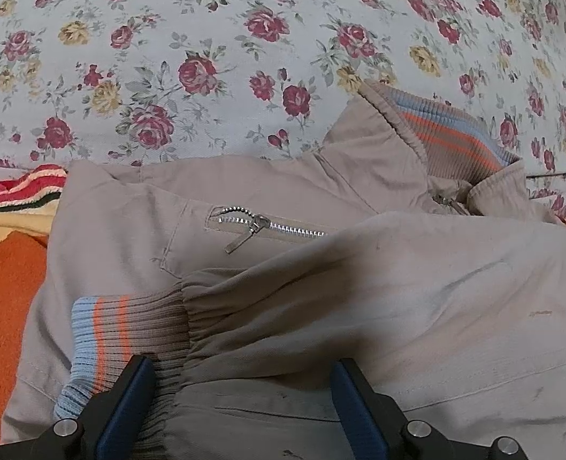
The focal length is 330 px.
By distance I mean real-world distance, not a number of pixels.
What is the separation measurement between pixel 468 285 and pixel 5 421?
20.1 cm

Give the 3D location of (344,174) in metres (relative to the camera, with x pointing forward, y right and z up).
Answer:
(0.209, 0.040, 0.037)

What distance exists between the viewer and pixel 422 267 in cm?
13.5

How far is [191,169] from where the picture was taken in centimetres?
19.1

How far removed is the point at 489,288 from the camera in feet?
0.43

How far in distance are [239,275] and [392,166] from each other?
0.14m

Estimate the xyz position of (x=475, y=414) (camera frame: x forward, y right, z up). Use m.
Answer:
(0.102, 0.082, -0.071)

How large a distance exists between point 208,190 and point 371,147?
0.350 ft

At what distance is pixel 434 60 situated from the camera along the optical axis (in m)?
0.22

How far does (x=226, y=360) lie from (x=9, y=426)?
3.55 inches

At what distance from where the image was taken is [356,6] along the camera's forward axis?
0.21 m

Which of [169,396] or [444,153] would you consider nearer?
[169,396]

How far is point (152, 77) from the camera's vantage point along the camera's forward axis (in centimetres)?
19.6

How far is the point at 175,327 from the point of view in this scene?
112mm

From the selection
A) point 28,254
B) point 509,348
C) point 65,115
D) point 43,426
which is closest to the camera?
point 43,426

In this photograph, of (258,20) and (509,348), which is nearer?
(509,348)

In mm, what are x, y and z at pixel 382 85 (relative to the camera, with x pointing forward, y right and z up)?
(216, 74, 106)

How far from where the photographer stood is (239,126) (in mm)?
217

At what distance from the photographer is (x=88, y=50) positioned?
0.18m

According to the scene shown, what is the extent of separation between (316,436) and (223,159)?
0.543 ft

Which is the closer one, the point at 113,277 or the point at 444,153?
the point at 113,277

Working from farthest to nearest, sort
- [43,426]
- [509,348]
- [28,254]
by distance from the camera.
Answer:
[28,254], [509,348], [43,426]
